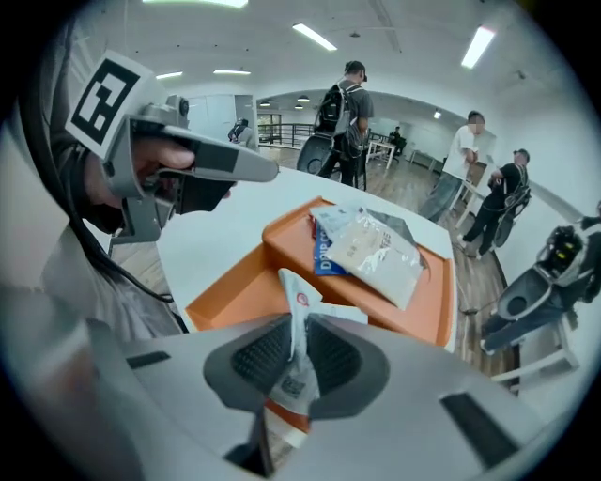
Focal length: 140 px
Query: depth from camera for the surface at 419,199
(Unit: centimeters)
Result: 237.1
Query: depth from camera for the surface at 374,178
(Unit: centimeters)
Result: 289.1
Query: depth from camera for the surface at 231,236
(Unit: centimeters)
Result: 30.0
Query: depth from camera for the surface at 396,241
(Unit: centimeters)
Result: 15.0
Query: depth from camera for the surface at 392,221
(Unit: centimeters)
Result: 19.1
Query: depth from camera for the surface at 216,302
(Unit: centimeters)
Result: 15.6
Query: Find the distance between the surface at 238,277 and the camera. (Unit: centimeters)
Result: 17.7
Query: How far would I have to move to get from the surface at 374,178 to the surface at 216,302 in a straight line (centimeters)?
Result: 360.3
